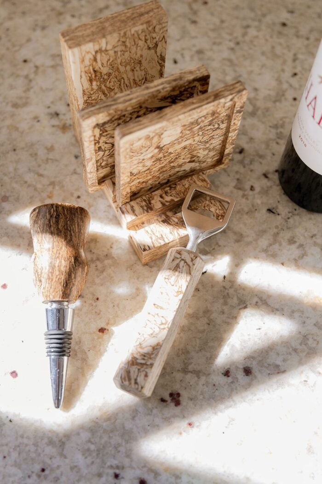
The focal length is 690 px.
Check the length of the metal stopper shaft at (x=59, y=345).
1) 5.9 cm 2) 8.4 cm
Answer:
1)
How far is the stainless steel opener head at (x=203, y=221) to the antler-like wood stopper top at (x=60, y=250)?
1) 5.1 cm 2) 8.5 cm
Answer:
2)
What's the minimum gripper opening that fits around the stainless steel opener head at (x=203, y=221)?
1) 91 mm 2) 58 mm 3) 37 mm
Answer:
3)
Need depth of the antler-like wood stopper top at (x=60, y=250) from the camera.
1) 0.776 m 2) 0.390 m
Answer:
2)
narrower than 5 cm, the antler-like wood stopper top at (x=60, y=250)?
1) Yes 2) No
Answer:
1)
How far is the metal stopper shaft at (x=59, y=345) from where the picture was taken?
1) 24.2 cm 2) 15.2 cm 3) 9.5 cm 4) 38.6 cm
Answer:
4)
